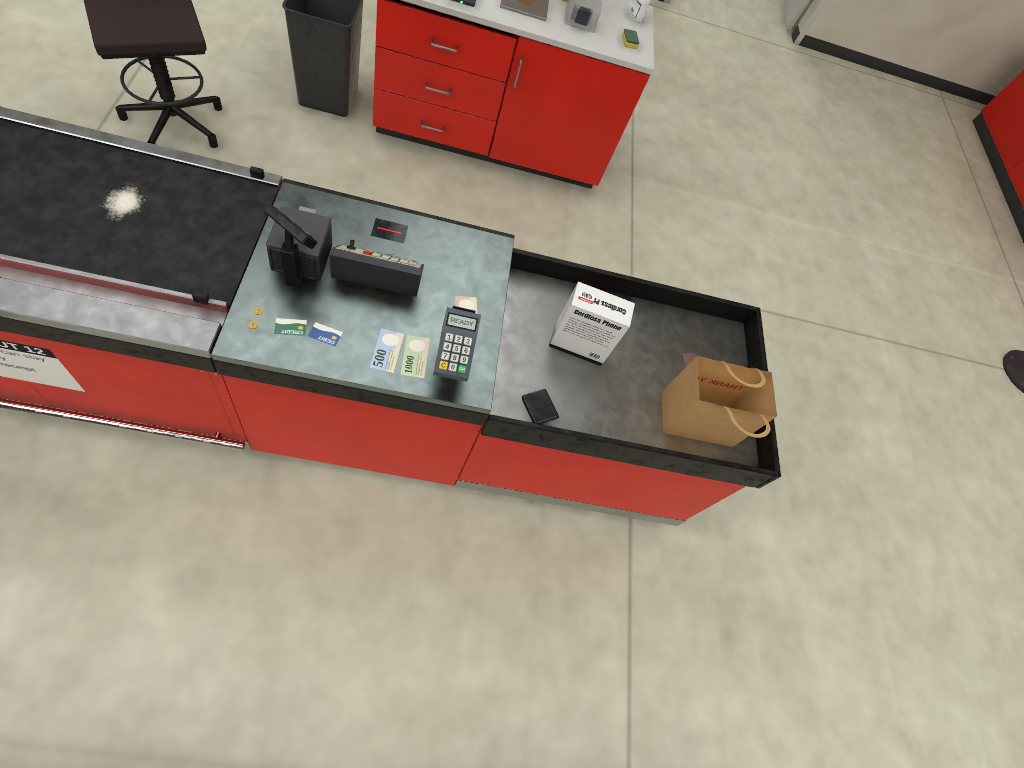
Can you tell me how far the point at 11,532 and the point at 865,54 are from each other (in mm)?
6366

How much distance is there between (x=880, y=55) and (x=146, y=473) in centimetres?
601.3

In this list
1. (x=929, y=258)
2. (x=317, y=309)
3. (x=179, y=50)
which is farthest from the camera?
(x=929, y=258)

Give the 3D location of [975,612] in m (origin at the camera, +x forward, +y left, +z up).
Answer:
(2.843, -2.187, -1.078)

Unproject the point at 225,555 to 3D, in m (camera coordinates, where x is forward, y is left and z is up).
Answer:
(2.216, 1.054, -0.631)

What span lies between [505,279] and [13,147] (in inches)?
60.85

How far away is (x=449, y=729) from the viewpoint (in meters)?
2.124

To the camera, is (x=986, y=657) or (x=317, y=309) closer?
(x=317, y=309)

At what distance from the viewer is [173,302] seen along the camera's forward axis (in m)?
1.723

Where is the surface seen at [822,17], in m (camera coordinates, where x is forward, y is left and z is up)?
(4.768, -2.457, 2.900)

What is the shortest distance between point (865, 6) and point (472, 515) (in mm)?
5015

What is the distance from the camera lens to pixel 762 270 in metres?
3.602

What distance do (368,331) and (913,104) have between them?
5.326 m

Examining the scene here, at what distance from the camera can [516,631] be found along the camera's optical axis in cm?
232.8

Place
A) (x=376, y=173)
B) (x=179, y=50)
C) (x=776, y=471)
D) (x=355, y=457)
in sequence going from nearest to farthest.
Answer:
(x=776, y=471) < (x=355, y=457) < (x=179, y=50) < (x=376, y=173)

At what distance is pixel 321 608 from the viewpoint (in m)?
2.208

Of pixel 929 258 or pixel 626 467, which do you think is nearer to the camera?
pixel 626 467

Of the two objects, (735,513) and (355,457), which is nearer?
(355,457)

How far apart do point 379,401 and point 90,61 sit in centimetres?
284.8

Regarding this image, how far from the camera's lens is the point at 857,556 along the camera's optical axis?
2.836 metres

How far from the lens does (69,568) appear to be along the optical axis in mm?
2085

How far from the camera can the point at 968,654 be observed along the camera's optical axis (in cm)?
273.2

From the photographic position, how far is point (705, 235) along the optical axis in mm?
3629
